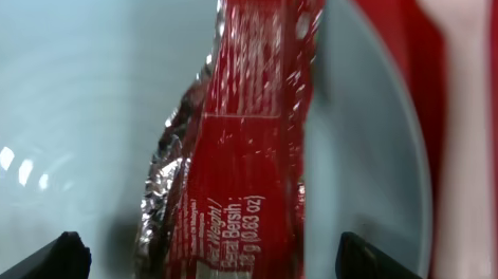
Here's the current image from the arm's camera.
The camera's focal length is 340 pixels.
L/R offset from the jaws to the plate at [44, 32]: 5.4 cm left
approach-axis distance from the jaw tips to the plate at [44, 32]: 4.2 cm
